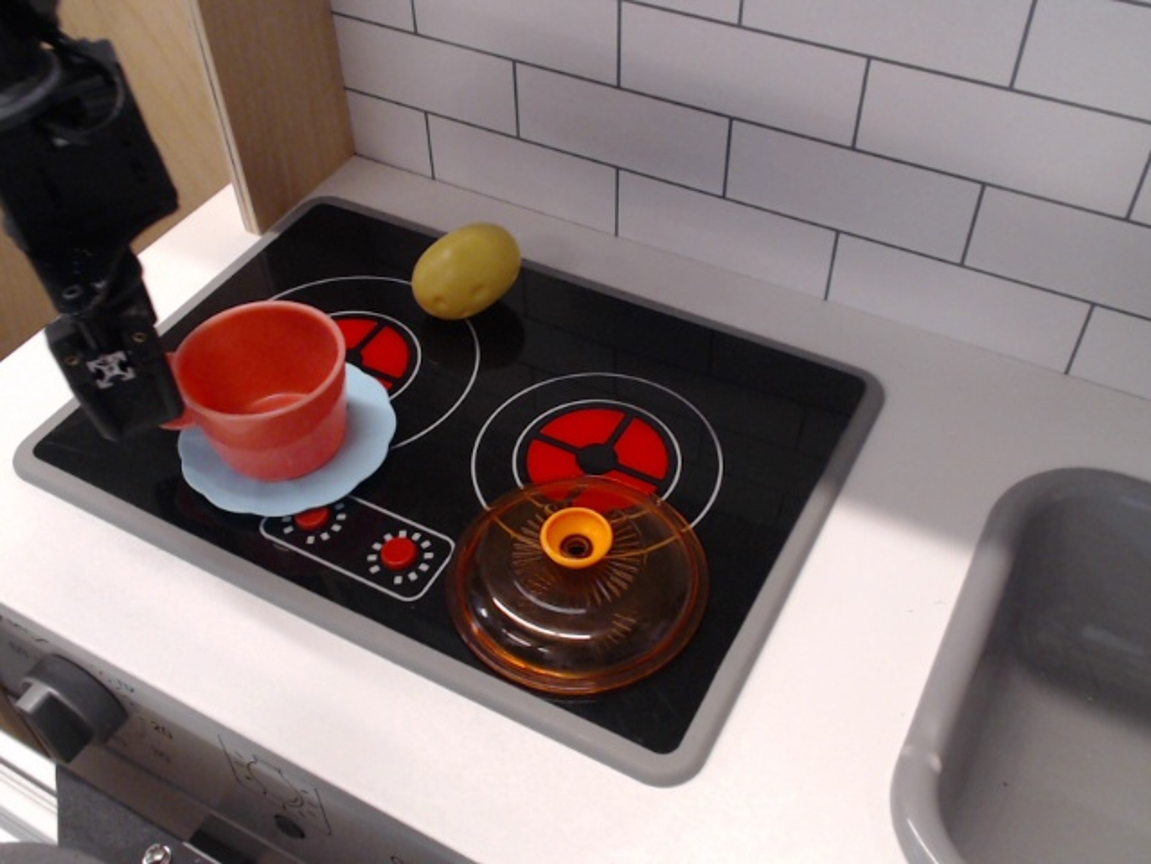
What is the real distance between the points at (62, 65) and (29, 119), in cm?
2.0
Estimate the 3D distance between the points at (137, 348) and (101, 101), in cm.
7.1
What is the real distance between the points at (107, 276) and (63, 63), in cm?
6.0
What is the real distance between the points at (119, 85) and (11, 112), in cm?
2.9
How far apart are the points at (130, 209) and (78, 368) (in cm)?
5.0
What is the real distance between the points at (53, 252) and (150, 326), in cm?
3.4
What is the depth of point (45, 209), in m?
0.318
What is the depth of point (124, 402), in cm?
35.1
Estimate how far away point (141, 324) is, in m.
0.325
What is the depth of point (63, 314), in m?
0.303
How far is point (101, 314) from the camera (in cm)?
31.7
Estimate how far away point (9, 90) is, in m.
0.294
